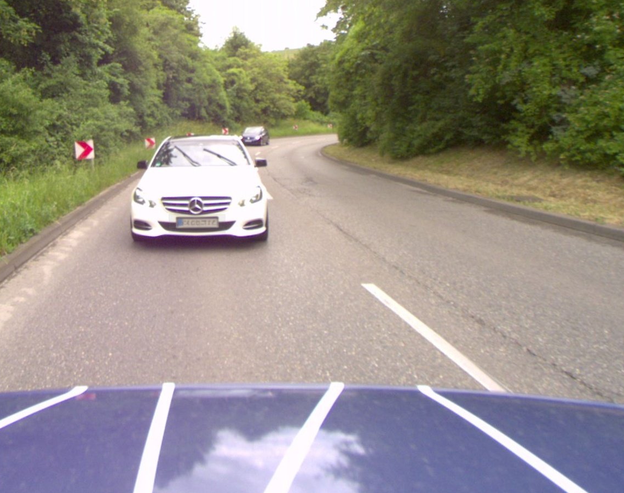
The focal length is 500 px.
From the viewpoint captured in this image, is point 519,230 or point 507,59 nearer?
point 519,230

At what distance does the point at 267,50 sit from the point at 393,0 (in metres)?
51.6

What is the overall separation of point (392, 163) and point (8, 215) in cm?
1621

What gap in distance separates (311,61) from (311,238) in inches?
2866

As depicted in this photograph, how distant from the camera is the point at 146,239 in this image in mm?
6025

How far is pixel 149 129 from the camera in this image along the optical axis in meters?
27.7

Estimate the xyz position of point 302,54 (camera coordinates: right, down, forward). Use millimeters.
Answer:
(-1476, -29640, 76931)

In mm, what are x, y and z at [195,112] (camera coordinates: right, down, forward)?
(-10003, -11194, 41134)

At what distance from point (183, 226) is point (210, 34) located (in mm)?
44741

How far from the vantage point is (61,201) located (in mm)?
8059

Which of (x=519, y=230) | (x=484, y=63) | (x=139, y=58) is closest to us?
(x=519, y=230)

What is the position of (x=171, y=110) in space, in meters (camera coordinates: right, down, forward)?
(-9.47, -8.97, 32.01)

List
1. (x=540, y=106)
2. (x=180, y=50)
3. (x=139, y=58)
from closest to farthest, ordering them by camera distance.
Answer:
(x=540, y=106) → (x=139, y=58) → (x=180, y=50)

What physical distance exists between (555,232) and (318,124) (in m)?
59.2

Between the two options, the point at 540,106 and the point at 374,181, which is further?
the point at 374,181

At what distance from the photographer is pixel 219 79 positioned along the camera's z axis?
4469cm

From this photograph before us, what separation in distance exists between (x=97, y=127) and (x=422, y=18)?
11847 mm

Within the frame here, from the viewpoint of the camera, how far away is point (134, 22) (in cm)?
2097

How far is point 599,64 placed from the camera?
11285 millimetres

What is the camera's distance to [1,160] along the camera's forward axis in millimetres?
9792

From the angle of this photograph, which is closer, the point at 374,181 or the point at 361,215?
the point at 361,215

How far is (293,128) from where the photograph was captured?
5913cm

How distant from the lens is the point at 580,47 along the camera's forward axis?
11.1m
